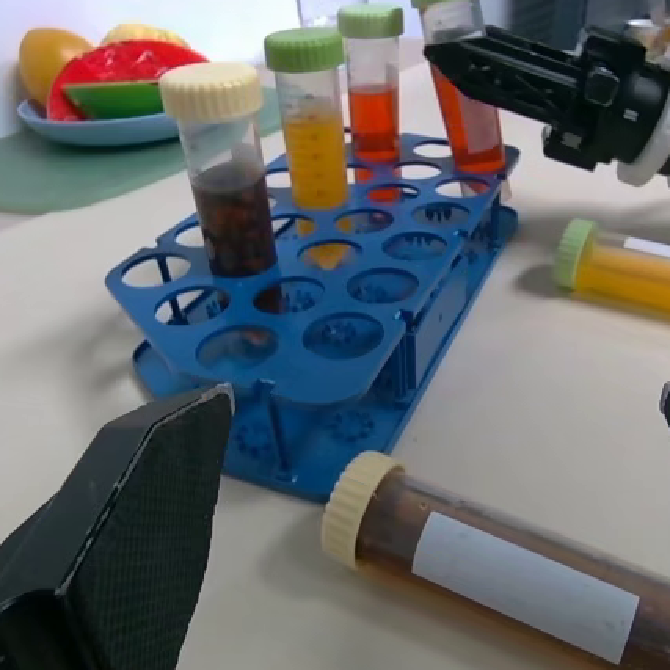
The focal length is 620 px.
Operator: The bright blue pierced rack @ (327, 364) is the goal: which vertical direction on screen gets the green cap @ (300, 50) there?
Robot: down
Operator: Does the bright blue pierced rack @ (327, 364) need to move down or up in the image so that it reaches the brown tube?
Robot: down
Operator: Thinking about the brown tube, would the green cap @ (300, 50) need to go farther away from the camera or closer to the camera to end up in the same spot?
Robot: closer
